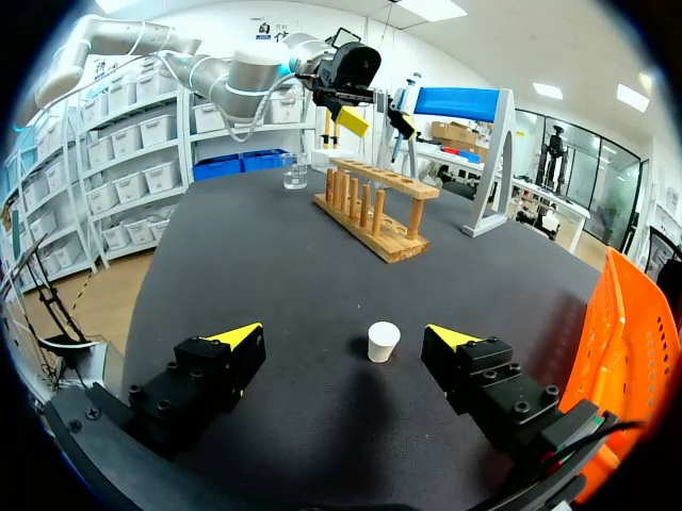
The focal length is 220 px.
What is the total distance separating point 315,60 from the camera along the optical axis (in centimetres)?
27.7

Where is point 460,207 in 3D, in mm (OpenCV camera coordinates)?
(268, -98, 469)

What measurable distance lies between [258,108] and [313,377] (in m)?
0.426

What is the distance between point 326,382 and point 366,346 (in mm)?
43

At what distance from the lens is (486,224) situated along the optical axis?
0.356 meters

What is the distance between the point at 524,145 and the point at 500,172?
4.361m

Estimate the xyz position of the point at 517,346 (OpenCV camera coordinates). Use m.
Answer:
(0.155, 0.088, 0.144)

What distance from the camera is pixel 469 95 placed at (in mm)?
303

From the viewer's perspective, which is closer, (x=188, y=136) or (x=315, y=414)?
(x=315, y=414)

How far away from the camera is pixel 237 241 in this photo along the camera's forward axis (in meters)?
0.295

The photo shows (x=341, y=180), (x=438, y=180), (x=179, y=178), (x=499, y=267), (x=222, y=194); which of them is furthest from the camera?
(x=438, y=180)

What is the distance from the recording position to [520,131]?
3746 millimetres

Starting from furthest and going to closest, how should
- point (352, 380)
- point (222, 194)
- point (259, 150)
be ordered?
point (259, 150) > point (222, 194) > point (352, 380)

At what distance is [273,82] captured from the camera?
32.6 centimetres

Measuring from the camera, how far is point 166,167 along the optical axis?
1314 mm

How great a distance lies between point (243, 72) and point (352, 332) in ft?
1.435

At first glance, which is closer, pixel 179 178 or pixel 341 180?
pixel 341 180

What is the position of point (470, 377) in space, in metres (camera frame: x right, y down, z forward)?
(0.041, 0.042, 0.056)

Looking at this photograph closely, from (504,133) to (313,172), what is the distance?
1.858 feet

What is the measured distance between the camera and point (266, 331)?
0.167 metres

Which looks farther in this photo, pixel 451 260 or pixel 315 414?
pixel 451 260

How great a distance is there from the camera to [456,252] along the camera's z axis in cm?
28.6

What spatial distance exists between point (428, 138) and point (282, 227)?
358.6 cm
